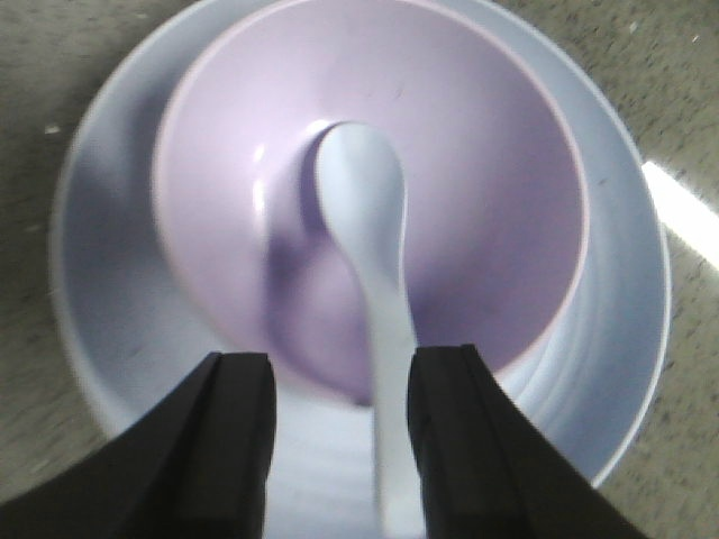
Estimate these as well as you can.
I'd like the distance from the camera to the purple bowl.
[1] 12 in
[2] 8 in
2
